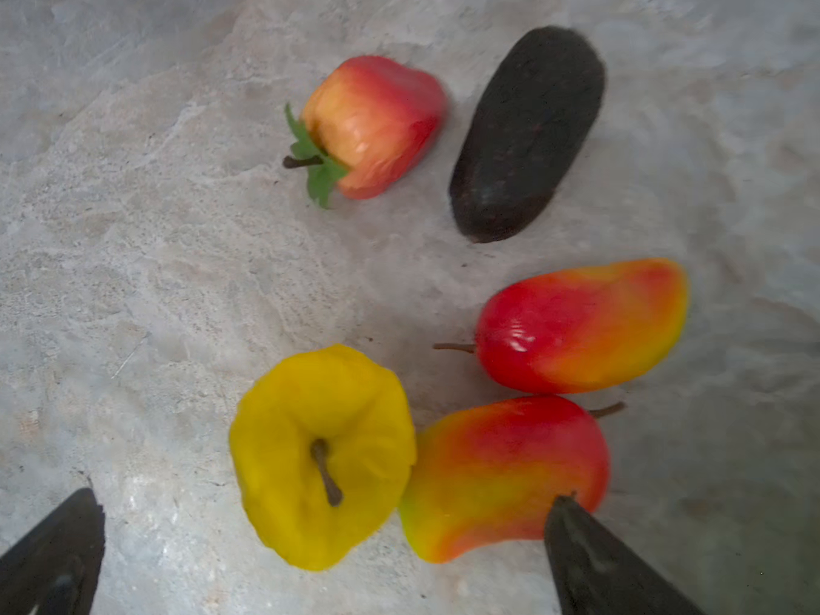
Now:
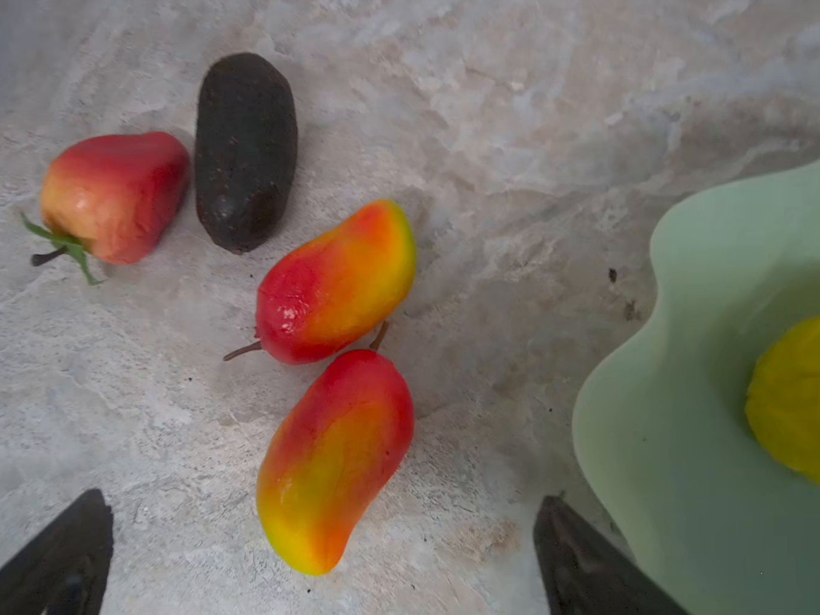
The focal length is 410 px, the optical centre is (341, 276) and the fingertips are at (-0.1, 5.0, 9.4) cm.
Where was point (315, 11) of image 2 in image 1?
[629, 5]
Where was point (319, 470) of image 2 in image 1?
[499, 489]
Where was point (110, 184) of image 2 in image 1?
[395, 119]
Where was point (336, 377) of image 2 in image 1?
[545, 420]
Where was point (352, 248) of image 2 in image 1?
[630, 304]
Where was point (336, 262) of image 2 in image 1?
[609, 311]
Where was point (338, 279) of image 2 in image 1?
[604, 330]
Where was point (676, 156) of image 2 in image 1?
out of view
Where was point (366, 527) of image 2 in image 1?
[499, 567]
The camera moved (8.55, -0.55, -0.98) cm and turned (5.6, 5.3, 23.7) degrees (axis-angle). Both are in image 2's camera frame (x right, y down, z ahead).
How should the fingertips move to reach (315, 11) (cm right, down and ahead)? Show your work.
Same point in image 1: (629, 5)
Lens distortion: small
Corrected for the turn = (629, 5) rotated by (-5.6, -5.3, -23.7) degrees = (452, -5)
Parallax in x = 452 - 315 = 137 px
Pixels from centre = 452 - 341 = 111 px
Depth = (focal length * move right - pixels from centre * move ahead) / parallax = (410 * 8.55 - 111 * (-0.98)) / 137 = (3505.5 - (-108.78)) / 137 = 3614.28 / 137 = 26.4 cm
Right of the camera ~ -1.7 cm
Down from the camera ~ -16.1 cm
From the fingertips = (right, down, depth) - fingertips = (-1.7, -16.1, 26.4) - (-0.1, 5.0, 9.4) = (-1.6, -21.1, 17.0) cm
Between the fingers? no
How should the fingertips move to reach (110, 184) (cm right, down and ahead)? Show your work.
Same point in image 1: (395, 119)
Lens distortion: small
Corrected for the turn = (395, 119) rotated by (-5.6, -5.3, -23.7) degrees = (299, 162)
Parallax in x = 299 - 110 = 189 px
Pixels from centre = 299 - 341 = -42 px
Depth = (focal length * move right - pixels from centre * move ahead) / parallax = (410 * 8.55 - (-42) * (-0.98)) / 189 = (3505.5 - 41.16) / 189 = 3464.34 / 189 = 18.3 cm
Right of the camera ~ -10.3 cm
Down from the camera ~ -3.9 cm
From the fingertips = (right, down, depth) - fingertips = (-10.3, -3.9, 18.3) - (-0.1, 5.0, 9.4) = (-10.2, -8.9, 8.9) cm
Between the fingers? no
